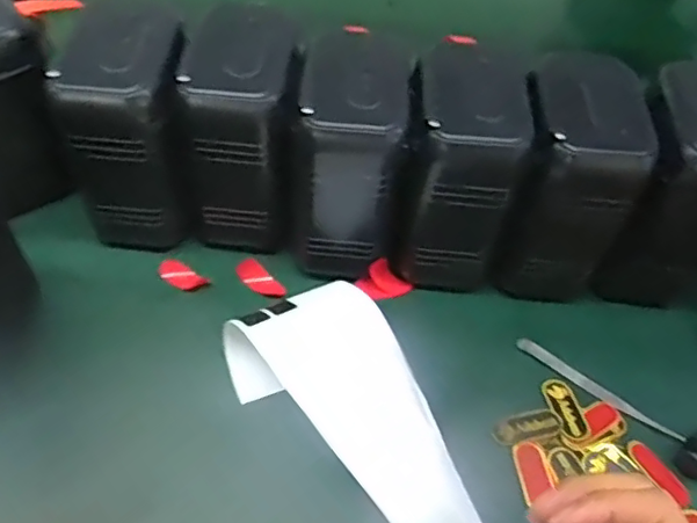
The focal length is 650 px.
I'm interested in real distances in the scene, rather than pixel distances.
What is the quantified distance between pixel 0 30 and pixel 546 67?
0.37 m

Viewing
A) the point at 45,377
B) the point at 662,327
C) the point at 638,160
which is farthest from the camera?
the point at 662,327

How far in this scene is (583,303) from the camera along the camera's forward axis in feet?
1.70

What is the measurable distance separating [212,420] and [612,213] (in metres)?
0.33

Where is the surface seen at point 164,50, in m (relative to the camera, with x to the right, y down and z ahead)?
(-0.124, -0.142, 0.441)

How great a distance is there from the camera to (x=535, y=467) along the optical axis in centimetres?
43.5

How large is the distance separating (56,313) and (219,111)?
0.632ft

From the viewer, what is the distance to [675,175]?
434 millimetres

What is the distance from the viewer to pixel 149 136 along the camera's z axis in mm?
431

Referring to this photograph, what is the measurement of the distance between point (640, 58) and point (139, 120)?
0.98 metres

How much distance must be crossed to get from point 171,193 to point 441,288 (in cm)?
22.5

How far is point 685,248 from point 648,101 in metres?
0.11

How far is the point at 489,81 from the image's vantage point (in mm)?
447

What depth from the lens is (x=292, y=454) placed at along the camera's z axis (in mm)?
496

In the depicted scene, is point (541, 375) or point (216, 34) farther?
point (541, 375)

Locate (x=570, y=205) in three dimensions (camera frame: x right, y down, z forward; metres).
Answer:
(0.152, -0.038, 0.454)

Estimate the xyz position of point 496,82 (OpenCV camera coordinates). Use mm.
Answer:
(100, -120, 446)

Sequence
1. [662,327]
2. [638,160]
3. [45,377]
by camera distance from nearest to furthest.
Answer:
[638,160] → [45,377] → [662,327]

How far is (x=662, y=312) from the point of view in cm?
52.3

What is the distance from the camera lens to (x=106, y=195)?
48.7 cm

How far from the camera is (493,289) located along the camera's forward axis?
528mm

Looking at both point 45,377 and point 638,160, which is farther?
point 45,377
